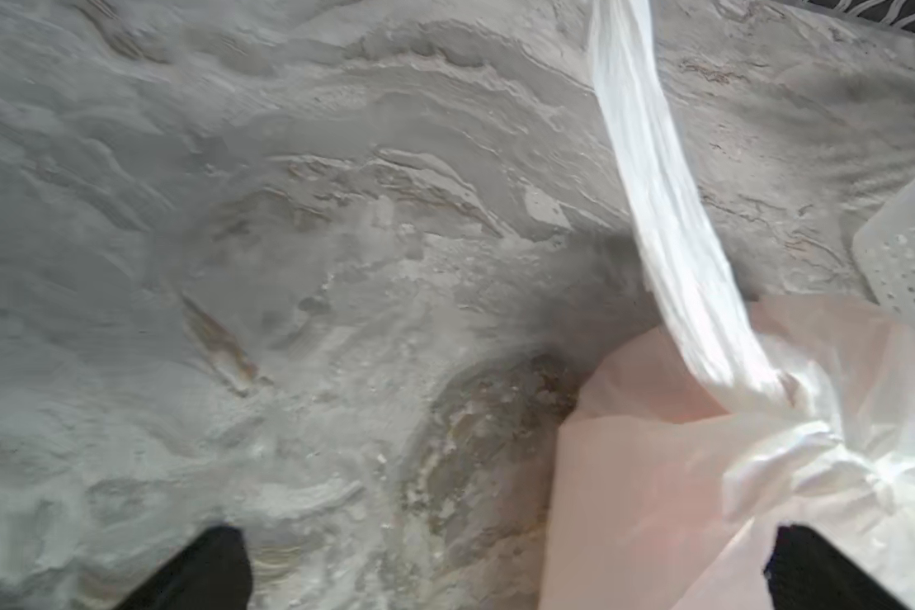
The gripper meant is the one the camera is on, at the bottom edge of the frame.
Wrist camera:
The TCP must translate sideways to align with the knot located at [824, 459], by ten centimetres right.
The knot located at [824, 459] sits eighteen centimetres from the camera.
